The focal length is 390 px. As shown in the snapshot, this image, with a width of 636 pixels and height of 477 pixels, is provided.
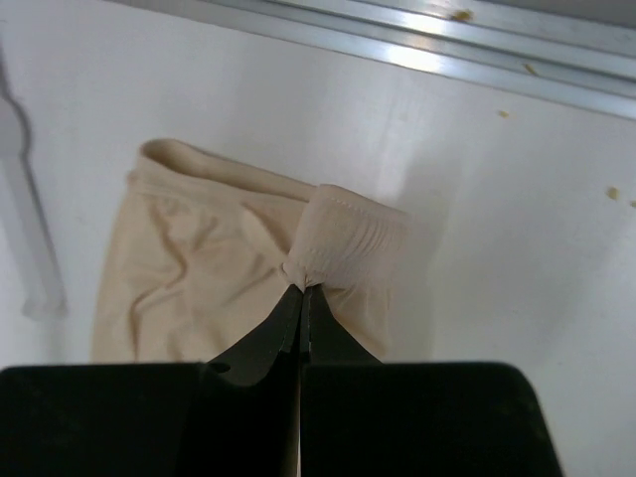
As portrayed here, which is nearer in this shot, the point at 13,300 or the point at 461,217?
the point at 461,217

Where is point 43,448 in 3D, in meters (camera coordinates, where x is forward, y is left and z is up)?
(0.030, 0.021, -0.016)

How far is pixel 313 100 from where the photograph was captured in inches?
10.31

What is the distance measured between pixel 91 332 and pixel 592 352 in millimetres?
435

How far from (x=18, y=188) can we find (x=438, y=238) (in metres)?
0.374

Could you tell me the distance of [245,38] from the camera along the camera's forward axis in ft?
0.882

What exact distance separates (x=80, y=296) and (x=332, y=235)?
0.352 metres

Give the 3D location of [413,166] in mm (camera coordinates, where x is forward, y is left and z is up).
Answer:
(249, -59, 47)

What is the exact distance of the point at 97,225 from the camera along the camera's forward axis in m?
0.362

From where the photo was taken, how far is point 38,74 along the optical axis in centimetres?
34.5

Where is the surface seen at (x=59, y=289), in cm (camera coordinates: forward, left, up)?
(39.3, 26.4, -4.9)

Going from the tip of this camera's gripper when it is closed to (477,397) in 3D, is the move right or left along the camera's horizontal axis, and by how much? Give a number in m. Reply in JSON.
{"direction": "right", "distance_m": 0.018}

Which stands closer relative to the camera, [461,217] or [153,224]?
[461,217]

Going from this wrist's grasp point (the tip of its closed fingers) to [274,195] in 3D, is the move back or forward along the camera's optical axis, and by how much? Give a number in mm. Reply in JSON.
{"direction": "forward", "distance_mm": 130}

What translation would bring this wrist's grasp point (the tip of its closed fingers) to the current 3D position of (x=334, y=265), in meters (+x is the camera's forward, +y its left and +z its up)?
(0.005, -0.011, 0.010)

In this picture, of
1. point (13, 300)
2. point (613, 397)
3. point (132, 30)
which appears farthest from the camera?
point (13, 300)

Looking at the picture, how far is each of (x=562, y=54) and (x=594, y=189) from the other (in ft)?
0.246

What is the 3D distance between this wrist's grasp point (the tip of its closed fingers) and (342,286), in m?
0.020

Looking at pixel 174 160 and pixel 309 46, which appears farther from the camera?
pixel 174 160

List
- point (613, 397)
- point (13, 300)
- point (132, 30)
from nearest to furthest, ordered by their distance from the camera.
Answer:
1. point (613, 397)
2. point (132, 30)
3. point (13, 300)

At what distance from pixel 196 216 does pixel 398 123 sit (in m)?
0.167

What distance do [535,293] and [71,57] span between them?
400 millimetres

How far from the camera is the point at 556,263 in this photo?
0.232 meters

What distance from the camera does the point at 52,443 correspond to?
0.098 ft

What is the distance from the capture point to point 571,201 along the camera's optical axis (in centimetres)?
22.1

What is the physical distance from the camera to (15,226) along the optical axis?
37.0cm

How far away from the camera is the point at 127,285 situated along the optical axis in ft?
1.198
